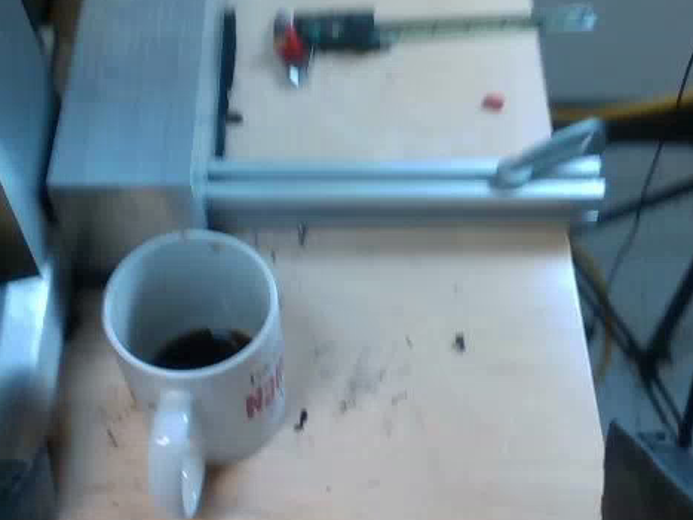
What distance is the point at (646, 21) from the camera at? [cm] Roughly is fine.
142cm
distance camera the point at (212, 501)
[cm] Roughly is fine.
46cm
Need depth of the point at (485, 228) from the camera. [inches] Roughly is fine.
23in
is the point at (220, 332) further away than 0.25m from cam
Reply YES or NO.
YES
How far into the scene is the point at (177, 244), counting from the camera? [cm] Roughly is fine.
44cm
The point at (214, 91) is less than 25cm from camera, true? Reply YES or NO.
NO
